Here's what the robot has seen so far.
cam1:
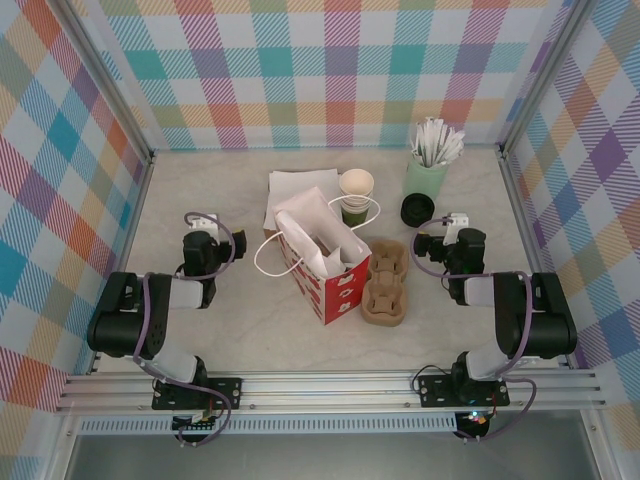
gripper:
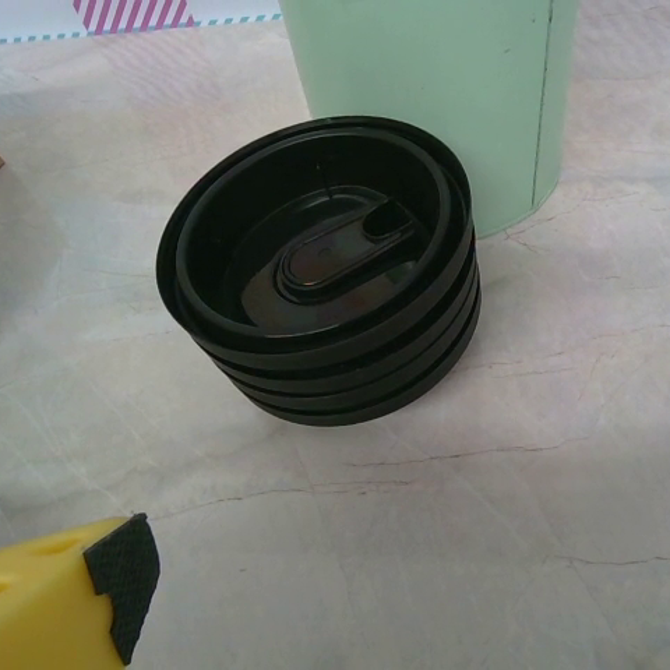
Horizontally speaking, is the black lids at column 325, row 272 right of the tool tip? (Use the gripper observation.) no
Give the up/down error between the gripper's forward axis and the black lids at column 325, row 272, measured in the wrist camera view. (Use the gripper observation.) up by 18 millimeters
